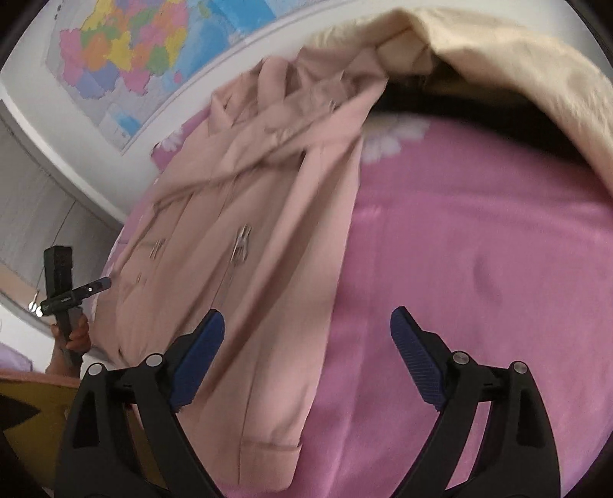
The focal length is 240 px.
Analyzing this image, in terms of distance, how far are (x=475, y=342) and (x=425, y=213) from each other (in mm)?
97

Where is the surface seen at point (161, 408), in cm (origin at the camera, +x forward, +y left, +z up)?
(4.5, 4.1, -4.4)

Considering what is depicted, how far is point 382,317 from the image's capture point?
5.36 inches

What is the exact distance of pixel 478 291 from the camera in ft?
0.375

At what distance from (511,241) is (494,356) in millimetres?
76

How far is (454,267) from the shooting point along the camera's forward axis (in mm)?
130

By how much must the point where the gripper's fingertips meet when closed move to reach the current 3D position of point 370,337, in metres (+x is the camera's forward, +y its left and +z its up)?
(0.004, -0.036, -0.016)

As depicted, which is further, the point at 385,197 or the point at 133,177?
the point at 133,177

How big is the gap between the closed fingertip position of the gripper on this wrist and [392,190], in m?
0.120

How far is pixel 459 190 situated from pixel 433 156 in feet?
0.155

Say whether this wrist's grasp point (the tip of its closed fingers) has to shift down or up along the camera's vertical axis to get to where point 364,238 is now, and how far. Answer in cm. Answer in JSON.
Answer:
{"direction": "up", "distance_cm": 4.4}

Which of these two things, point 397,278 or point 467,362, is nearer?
point 467,362

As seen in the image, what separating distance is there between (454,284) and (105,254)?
1.707 m

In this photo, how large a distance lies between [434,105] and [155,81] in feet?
1.974

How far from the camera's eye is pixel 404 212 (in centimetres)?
16.7

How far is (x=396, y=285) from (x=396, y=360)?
4.7cm

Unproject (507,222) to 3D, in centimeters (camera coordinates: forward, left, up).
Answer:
(12.2, -13.7, 1.9)

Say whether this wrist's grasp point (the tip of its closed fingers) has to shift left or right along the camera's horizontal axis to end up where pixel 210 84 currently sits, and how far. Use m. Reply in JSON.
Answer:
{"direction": "left", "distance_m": 0.211}

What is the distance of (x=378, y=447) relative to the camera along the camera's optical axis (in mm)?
93

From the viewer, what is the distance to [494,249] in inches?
4.73

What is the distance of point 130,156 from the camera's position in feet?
2.228

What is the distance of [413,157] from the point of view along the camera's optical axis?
190 mm

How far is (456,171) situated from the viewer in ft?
0.530

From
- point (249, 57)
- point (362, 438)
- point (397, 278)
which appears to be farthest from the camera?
point (249, 57)

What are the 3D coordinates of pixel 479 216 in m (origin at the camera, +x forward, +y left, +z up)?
(0.135, -0.120, 0.023)

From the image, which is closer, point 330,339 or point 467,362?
point 467,362

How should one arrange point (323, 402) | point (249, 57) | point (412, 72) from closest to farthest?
point (323, 402) < point (412, 72) < point (249, 57)
